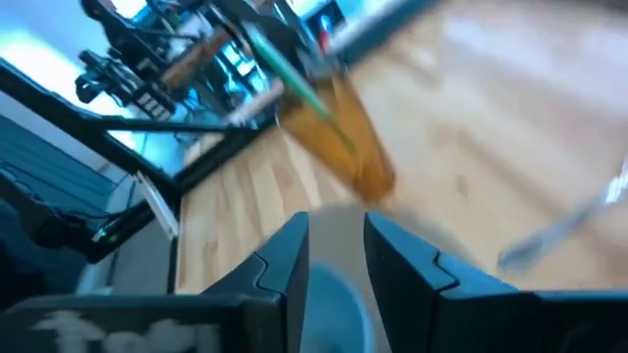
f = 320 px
<question>If this image were mirrored left-to-right, would the metal spoon seen at x=520, y=258 then be to the right or left of the amber tumbler seen at x=354, y=157?</question>
<answer>Left.</answer>
<question>If you're looking at the amber tumbler seen at x=354, y=157 in the image and want to look at the metal spoon seen at x=520, y=258 next, which way do you shift your gaze, right or left?</question>
<answer>Right.</answer>
<question>Suppose the gripper picks items starting from the bottom of the frame and working up. Which of the metal spoon seen at x=520, y=258 or the amber tumbler seen at x=354, y=157 does it pick second?</question>
<answer>The amber tumbler.</answer>
